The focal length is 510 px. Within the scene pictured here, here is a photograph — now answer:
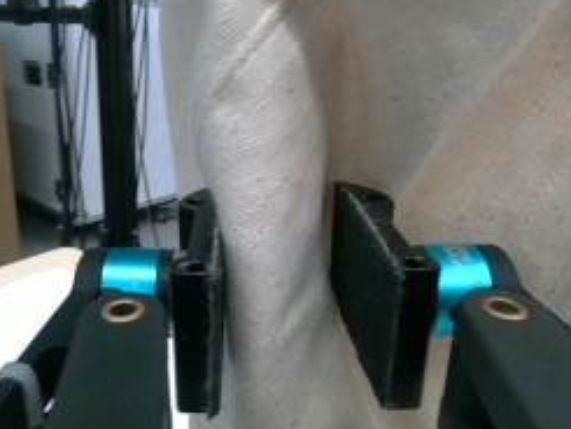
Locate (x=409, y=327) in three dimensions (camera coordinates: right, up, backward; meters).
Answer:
(0.019, -0.017, -0.081)

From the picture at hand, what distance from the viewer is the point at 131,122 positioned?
4.863 ft

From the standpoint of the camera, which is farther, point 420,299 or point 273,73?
point 273,73

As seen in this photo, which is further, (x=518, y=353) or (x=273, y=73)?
(x=273, y=73)

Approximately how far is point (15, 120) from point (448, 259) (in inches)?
101.66

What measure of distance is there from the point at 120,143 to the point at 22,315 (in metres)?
0.975

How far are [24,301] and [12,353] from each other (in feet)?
0.367

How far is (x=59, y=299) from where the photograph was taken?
62.3 centimetres

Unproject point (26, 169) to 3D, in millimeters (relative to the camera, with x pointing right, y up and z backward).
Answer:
(-1244, 219, -2306)

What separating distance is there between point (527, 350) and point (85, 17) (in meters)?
1.478

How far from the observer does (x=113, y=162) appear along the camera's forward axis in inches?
58.77

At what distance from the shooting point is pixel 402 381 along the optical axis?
0.274ft

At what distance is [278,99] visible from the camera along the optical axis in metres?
0.099

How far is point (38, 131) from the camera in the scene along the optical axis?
218.8cm

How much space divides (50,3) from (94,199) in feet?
4.024

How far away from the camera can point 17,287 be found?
643 millimetres

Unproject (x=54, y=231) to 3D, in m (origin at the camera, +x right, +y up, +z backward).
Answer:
(-1.082, -0.083, -2.267)

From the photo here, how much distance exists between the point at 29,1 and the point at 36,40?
3.253 feet

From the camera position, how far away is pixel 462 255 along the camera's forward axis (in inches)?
3.33

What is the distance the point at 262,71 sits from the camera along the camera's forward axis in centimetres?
9.9
